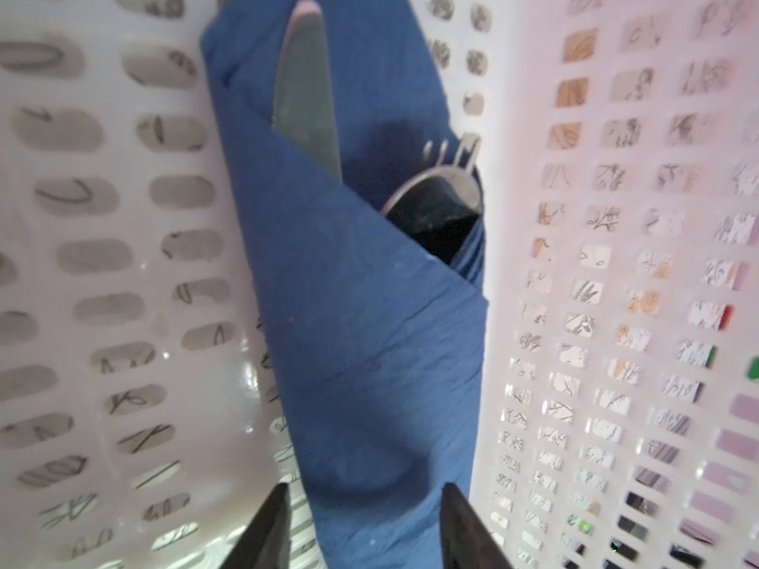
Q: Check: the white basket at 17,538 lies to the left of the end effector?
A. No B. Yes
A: B. Yes
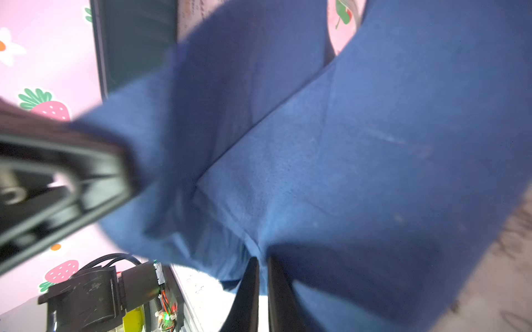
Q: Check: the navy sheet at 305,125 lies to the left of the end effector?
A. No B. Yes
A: A. No
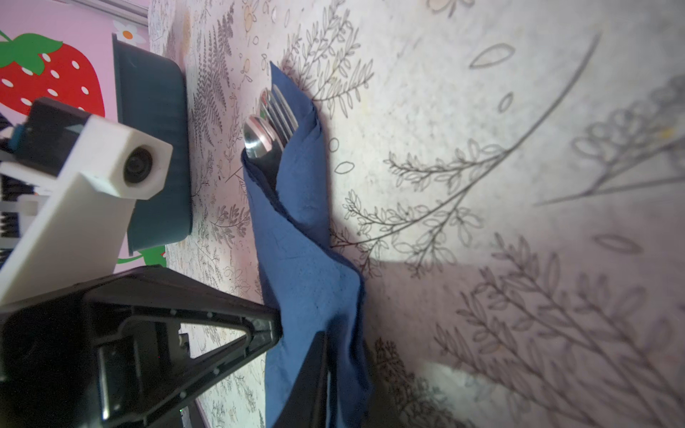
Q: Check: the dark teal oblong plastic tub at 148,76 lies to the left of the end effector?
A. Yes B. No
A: A. Yes
